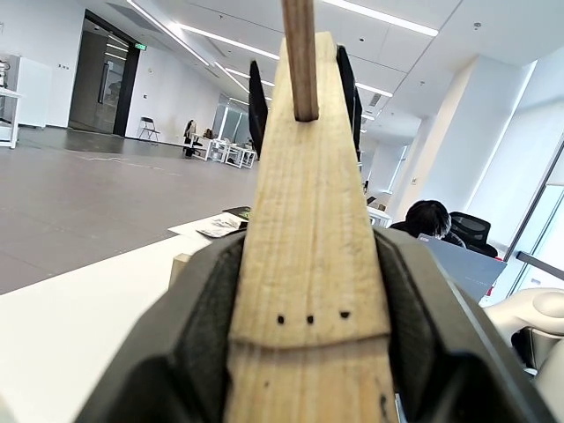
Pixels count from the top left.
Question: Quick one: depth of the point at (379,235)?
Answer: 79 mm

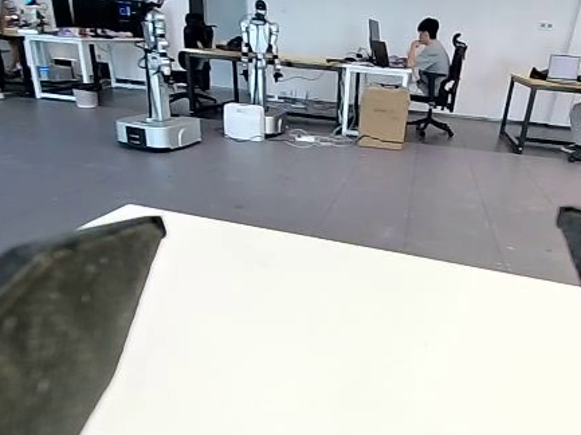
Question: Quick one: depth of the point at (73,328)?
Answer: 66 mm

